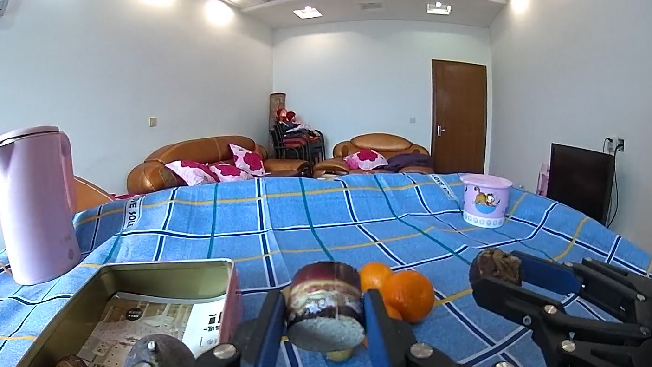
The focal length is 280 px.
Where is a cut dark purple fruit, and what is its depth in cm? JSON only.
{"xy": [325, 319], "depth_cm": 10.3}
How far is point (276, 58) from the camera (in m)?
4.229
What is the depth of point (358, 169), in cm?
344.7
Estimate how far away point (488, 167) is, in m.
3.901
